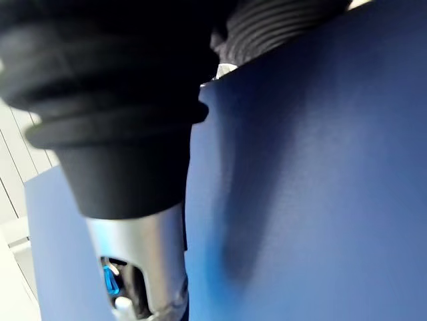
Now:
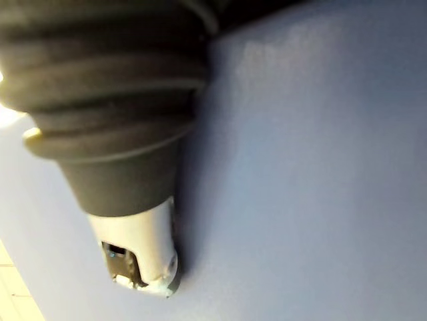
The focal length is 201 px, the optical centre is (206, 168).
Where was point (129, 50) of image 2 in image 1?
on the gripper
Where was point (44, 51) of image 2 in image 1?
on the gripper
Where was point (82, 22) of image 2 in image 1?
on the gripper
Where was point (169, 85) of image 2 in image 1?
on the gripper
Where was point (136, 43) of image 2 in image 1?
on the gripper
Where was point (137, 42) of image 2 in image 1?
on the gripper
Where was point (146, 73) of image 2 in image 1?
on the gripper
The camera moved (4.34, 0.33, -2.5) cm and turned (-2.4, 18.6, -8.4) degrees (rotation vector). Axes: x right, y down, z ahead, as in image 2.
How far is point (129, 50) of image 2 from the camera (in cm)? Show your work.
Match in image 1: it moves with the camera, so can't triangulate
Depth by eye ≈ 6.1 cm
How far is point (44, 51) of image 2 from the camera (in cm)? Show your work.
Match in image 1: it moves with the camera, so can't triangulate
Depth by eye ≈ 5.8 cm
